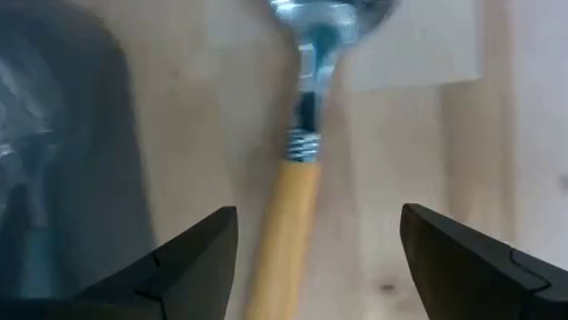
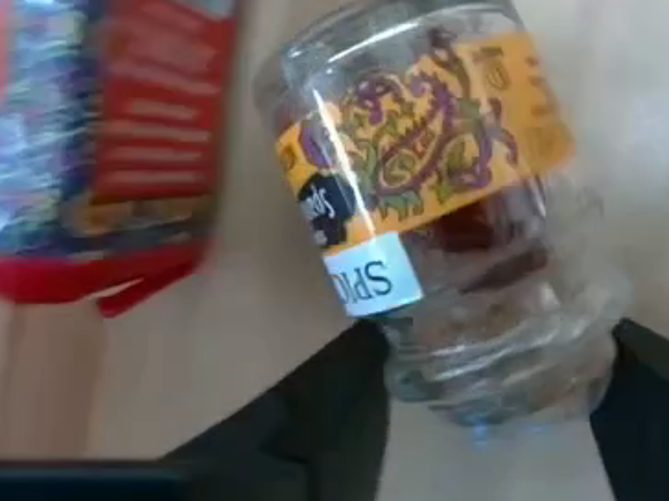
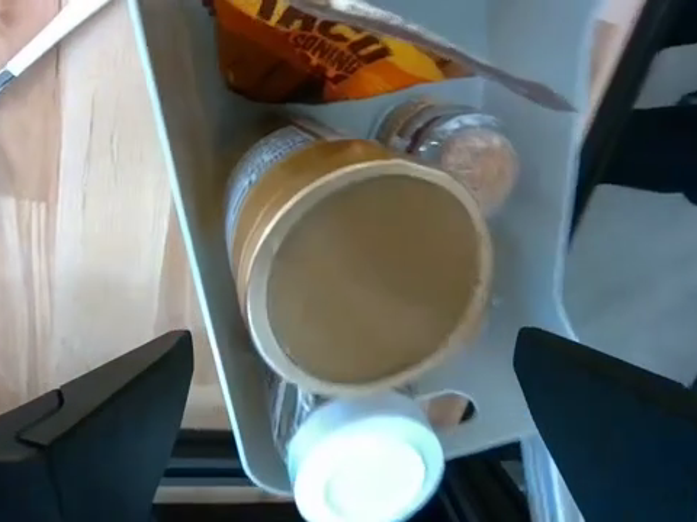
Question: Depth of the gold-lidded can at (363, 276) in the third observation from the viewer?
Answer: roughly 11.7 centimetres

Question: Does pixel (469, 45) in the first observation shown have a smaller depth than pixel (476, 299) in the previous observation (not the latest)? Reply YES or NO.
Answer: NO

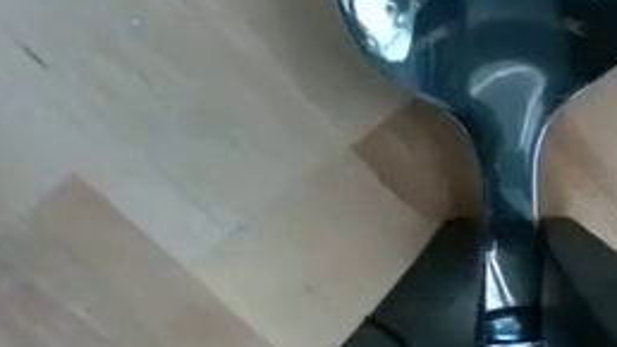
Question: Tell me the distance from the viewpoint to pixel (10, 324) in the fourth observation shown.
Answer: roughly 11.6 centimetres

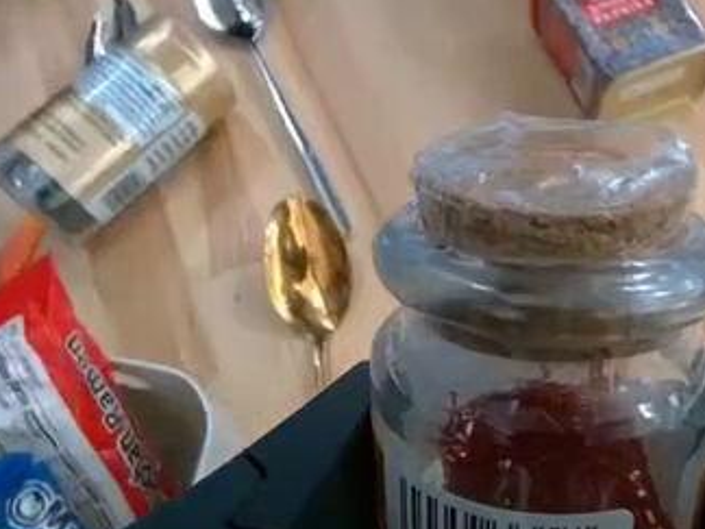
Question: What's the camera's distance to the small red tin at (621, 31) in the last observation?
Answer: roughly 33.3 centimetres

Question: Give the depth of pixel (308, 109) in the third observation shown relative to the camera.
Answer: roughly 19.2 centimetres

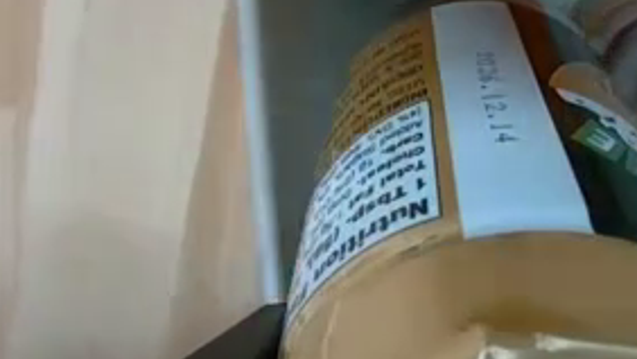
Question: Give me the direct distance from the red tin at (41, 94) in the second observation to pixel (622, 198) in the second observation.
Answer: roughly 9.0 centimetres

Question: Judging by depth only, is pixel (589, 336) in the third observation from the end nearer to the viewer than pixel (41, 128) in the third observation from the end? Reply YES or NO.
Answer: YES

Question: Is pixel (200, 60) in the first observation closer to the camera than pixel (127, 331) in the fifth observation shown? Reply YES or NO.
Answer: YES

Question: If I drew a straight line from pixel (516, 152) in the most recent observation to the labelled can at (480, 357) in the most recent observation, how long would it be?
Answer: roughly 3.2 centimetres

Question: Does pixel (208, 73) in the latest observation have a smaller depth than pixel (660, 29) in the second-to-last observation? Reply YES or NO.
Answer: YES

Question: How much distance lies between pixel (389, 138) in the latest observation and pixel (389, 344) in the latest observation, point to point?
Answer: roughly 3.7 centimetres

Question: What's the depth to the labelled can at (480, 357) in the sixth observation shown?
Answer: roughly 6.1 centimetres

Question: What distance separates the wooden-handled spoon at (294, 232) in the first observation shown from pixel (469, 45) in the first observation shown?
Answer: roughly 8.0 centimetres

